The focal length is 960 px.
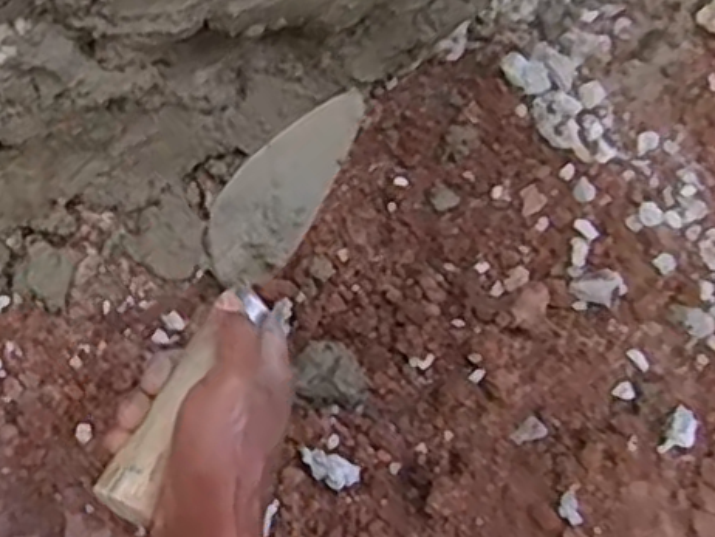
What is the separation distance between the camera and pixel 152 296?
810 millimetres

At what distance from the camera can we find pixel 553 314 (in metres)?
0.85

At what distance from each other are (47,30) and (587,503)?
55.0 centimetres

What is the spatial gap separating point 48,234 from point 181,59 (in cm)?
19.5

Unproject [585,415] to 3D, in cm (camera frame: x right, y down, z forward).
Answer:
(18.4, 12.1, 81.5)

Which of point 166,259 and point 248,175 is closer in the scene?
point 248,175

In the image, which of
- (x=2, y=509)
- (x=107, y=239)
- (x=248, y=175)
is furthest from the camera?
(x=107, y=239)

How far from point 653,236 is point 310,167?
0.42 meters

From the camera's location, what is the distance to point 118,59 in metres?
0.69

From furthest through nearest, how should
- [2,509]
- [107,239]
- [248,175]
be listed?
1. [107,239]
2. [2,509]
3. [248,175]

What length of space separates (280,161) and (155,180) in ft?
0.99

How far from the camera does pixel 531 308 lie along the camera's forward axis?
2.711 ft

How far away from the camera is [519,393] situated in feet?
2.69

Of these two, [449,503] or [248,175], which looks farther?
[449,503]

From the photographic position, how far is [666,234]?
0.89 metres

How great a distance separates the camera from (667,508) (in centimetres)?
80.0

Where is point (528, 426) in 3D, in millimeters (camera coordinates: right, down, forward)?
(138, 131, 811)

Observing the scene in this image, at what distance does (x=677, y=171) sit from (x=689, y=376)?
19.0cm

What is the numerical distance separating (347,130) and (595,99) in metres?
0.39

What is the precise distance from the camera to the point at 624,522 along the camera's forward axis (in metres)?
0.80

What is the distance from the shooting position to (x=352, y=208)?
34.02 inches

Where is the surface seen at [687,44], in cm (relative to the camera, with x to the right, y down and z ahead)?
(30.0, -20.6, 94.6)
